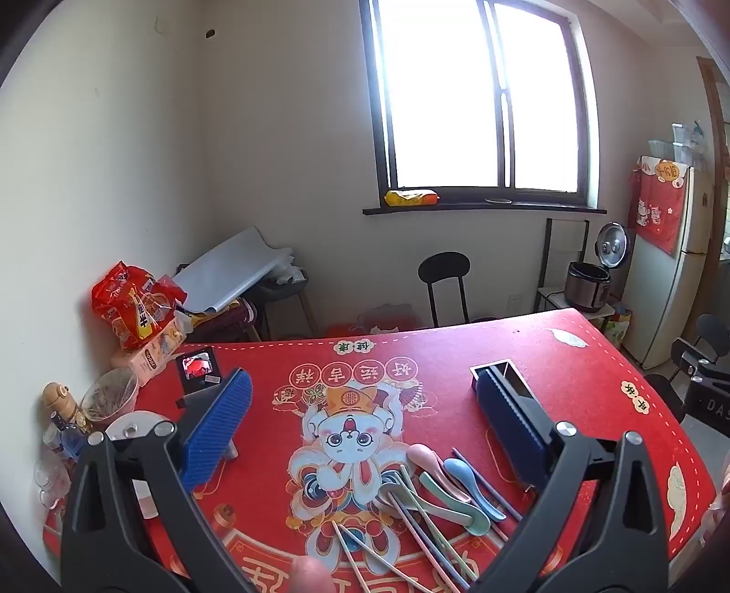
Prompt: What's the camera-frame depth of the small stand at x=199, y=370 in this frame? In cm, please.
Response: 46.2

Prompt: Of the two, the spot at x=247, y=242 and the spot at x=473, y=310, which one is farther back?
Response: spot at x=473, y=310

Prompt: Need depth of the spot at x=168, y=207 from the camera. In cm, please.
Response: 90.0

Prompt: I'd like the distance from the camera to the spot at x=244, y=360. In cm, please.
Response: 67.7

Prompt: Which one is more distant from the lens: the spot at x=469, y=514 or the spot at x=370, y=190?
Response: spot at x=370, y=190

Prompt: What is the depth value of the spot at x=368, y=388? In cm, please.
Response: 57.1

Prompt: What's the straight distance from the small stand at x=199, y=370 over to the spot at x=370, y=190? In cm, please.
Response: 107.9

